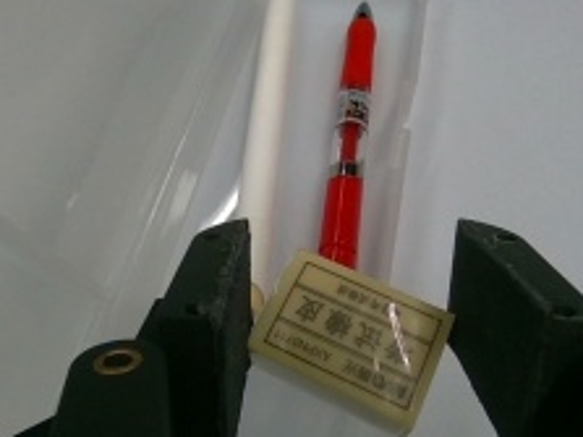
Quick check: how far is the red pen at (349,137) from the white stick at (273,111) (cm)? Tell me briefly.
I'd say 3cm.
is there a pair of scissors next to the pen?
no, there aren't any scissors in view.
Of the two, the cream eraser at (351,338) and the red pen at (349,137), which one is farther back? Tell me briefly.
It's the red pen.
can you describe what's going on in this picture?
a cream eraser with dark printed characters sits between two black gripper fingers. behind it, a red pen and a long white stick lie in a clear container on a pale surface.
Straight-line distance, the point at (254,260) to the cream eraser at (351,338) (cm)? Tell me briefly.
The distance is about 8cm.
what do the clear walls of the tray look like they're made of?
transparent plastic
